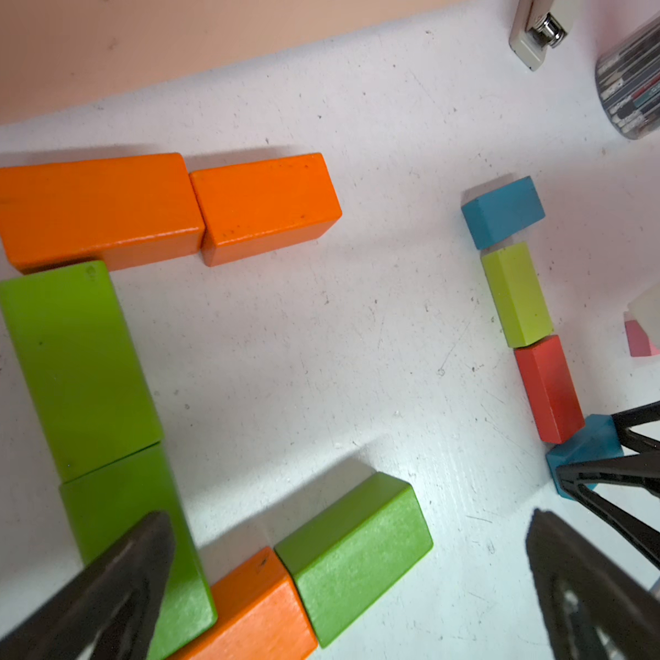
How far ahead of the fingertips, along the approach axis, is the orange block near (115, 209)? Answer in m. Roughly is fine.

0.06 metres

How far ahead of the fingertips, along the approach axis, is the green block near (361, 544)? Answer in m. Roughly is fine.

0.03 metres

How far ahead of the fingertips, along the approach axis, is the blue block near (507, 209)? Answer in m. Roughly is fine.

0.18 metres

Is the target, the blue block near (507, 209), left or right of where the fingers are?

right

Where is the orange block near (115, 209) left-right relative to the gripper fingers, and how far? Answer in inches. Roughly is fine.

3 inches to the left

